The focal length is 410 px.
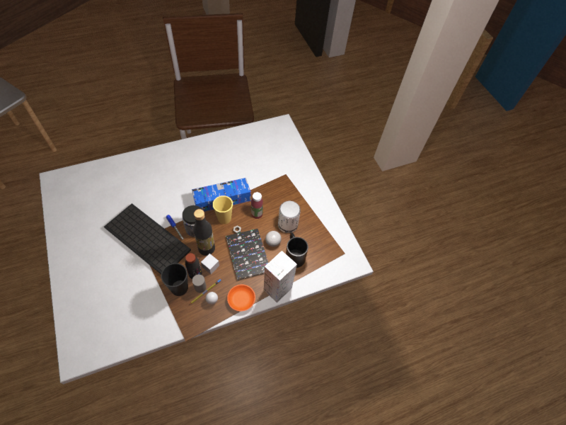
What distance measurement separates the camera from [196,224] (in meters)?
1.310

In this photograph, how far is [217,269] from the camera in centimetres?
142.2

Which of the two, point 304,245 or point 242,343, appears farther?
point 242,343

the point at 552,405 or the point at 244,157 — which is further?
the point at 552,405

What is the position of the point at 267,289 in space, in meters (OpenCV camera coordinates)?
(-0.052, 0.252, 1.356)

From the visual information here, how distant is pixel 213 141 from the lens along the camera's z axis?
173.4 cm

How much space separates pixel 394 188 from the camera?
2.712 metres

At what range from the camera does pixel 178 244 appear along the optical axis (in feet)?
4.747

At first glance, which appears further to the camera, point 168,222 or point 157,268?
point 168,222

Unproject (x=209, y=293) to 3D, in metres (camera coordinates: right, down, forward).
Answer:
(-0.237, 0.262, 1.336)

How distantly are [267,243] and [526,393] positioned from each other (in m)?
1.623

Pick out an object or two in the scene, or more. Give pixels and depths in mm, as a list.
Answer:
- bottle (257, 206): 1469 mm
- keyboard (147, 238): 1455 mm
- cylinder (199, 283): 1326 mm

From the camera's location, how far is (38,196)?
2.525 meters

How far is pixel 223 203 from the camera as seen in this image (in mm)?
1497

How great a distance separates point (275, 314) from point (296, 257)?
36.77 inches

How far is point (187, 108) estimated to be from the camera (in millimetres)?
2356

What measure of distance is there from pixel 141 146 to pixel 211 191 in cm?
148.1

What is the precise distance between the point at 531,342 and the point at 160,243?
2006 mm
